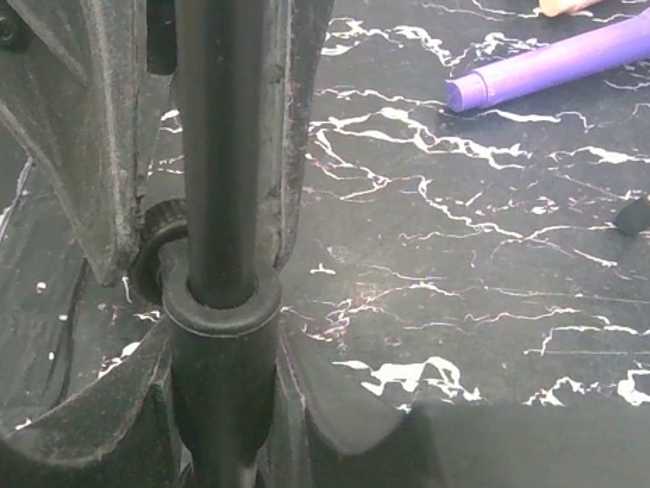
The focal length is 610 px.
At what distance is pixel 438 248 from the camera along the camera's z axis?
42.9cm

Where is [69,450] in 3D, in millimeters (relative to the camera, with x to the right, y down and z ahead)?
(-31, 25, 69)

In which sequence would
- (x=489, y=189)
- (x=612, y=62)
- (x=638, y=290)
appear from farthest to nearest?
(x=612, y=62) > (x=489, y=189) > (x=638, y=290)

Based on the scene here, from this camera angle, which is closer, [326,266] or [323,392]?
[323,392]

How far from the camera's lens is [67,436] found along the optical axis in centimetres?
7.3

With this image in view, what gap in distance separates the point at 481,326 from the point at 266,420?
296mm

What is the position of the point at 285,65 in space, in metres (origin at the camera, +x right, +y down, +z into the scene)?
(-0.008, -0.036, 0.122)

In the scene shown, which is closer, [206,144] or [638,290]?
[206,144]

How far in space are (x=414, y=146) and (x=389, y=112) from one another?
39 millimetres

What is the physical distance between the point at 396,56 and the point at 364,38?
0.035 metres

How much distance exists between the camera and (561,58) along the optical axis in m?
0.504

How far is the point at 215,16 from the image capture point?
7.2 cm

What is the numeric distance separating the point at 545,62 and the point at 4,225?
0.428 m

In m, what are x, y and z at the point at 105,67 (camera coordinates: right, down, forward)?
(-0.038, -0.030, 0.099)

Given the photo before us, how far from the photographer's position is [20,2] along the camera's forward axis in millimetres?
117

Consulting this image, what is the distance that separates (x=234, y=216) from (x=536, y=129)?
0.455 m

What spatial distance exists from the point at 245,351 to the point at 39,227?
0.358 metres

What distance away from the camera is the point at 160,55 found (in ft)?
0.548

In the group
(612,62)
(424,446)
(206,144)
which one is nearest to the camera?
(424,446)

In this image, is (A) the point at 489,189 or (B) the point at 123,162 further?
(A) the point at 489,189

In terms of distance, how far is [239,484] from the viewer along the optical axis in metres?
0.133

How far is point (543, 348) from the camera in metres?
0.394

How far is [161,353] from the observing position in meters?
0.113
